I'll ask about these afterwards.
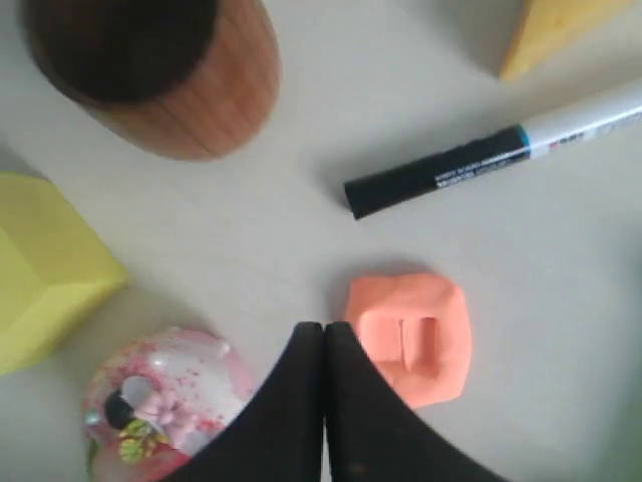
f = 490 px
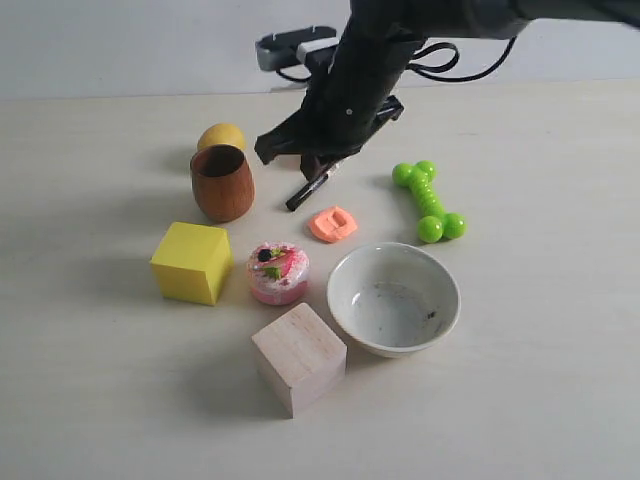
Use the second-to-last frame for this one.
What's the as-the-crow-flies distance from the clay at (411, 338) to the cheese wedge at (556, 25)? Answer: roughly 5.2 inches
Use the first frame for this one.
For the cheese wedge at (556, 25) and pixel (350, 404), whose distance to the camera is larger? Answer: the cheese wedge at (556, 25)
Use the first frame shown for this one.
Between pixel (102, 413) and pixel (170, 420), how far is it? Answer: roughly 1.1 inches
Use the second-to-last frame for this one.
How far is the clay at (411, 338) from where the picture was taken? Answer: roughly 8.1 inches
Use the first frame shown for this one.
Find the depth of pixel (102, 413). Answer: roughly 7.5 inches
